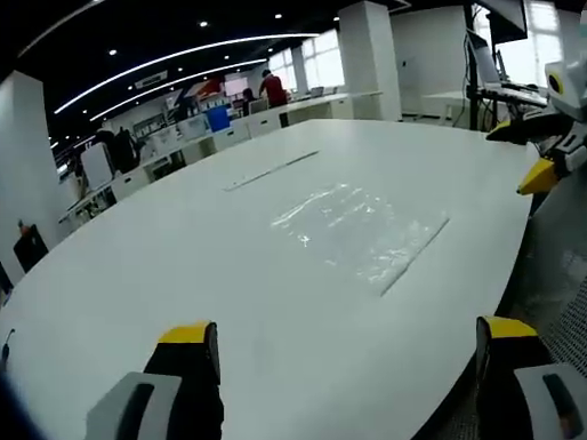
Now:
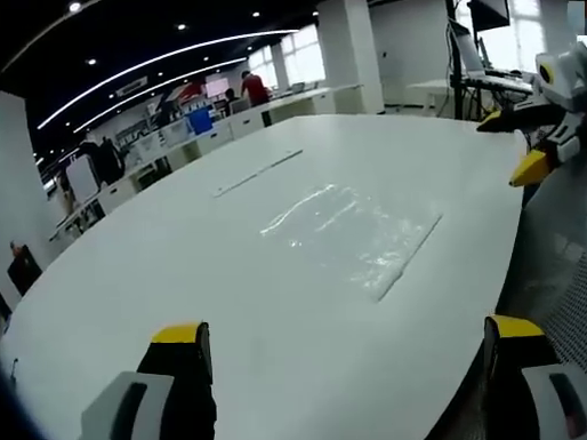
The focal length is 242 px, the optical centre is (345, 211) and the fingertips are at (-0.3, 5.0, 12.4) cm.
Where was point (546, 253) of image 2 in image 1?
[552, 262]
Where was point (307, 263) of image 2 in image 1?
[315, 259]
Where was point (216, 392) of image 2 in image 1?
[222, 392]
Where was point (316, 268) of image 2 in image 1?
[323, 262]
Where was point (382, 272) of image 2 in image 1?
[387, 267]
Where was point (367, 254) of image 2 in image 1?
[373, 251]
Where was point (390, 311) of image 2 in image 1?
[392, 307]
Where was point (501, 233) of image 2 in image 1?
[506, 239]
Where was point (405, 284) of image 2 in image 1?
[409, 281]
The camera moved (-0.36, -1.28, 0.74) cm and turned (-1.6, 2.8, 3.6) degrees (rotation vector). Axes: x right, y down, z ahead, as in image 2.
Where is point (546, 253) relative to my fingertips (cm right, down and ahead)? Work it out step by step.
Same point in image 1: (552, 262)
Lens distortion: too large to triangulate
Depth ≈ 21.1 cm
Right of the camera ≈ 24.0 cm
Down from the camera ≈ 4.9 cm
From the fingertips = (right, down, depth) − fingertips = (24.0, 4.9, 21.1) − (-0.3, 5.0, 12.4) = (24.3, -0.1, 8.7) cm
Between the fingers? no
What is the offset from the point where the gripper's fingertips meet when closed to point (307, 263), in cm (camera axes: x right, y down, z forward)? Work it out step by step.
Same point in image 1: (315, 259)
Lens distortion: small
With the camera's turn undone = (315, 259) rotated by (1.6, -2.8, -3.6) degrees = (306, 254)
Parallax in y = 254 − 263 = -9 px, too small to triangulate
Depth ≈ 29.3 cm
Right of the camera = (x − centre x) × depth / focal length = (307 − 345) × 29.3 / 242 = -4.6 cm
Down from the camera = (y − centre y) × depth / focal length = (263 − 211) × 29.3 / 242 = 6.3 cm
From the fingertips = (right, down, depth) − fingertips = (-4.6, 6.3, 29.3) − (-0.3, 5.0, 12.4) = (-4.3, 1.3, 16.9) cm
Between the fingers? no
